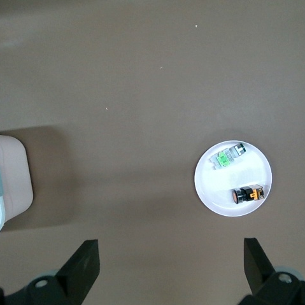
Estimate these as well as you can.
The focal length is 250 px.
> How far is it, along the gripper's heading, from the fingertips to the orange switch seen at (248, 194)?
40.4 cm
> Side of the orange switch seen at (248, 194) with respect to the end effector: left or right?
Right
